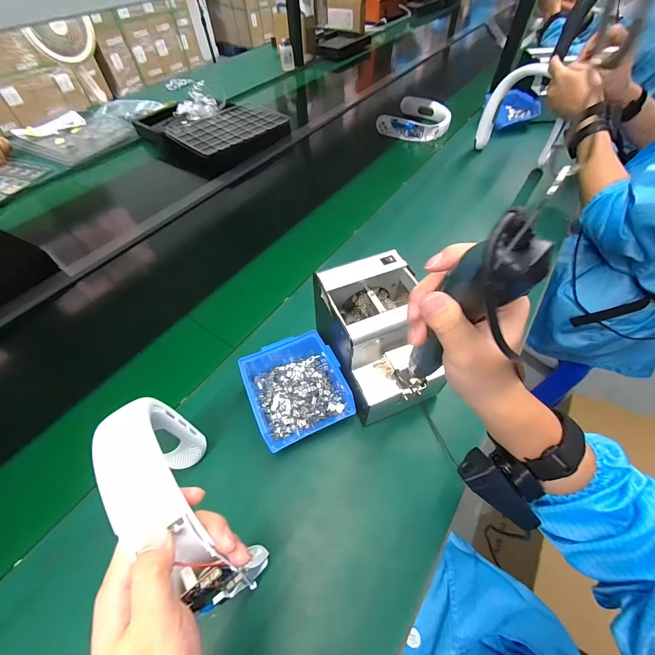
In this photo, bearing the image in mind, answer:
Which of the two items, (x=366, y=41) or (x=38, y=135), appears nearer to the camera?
(x=38, y=135)

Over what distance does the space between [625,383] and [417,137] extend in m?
1.320

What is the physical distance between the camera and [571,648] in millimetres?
419

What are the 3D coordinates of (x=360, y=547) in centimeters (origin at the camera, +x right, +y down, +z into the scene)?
(3.8, 25.3, 34.8)

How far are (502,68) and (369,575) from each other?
1504mm

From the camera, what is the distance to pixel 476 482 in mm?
259

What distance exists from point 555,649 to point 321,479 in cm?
38.7

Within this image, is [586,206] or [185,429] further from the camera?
[586,206]

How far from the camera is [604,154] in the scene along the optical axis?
62.6 centimetres

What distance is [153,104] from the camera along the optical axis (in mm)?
1088

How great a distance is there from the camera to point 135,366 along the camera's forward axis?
0.523m

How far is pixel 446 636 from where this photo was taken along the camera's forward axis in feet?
1.241

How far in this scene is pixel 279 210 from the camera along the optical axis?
5.587ft

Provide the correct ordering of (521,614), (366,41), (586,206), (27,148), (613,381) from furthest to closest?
(366,41) → (613,381) → (27,148) → (586,206) → (521,614)

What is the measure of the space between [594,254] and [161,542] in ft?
3.117

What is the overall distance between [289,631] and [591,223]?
851 mm

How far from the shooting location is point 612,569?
0.805ft

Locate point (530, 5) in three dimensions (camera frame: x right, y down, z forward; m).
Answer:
(0.627, -0.996, 0.937)

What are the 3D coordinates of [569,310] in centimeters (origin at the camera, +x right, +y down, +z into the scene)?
(60.5, -4.2, 75.7)

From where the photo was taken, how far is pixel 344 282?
402mm

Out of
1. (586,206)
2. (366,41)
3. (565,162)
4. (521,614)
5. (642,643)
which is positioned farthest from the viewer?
(366,41)

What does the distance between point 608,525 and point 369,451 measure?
24.0 cm

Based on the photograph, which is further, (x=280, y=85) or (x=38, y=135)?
(x=280, y=85)
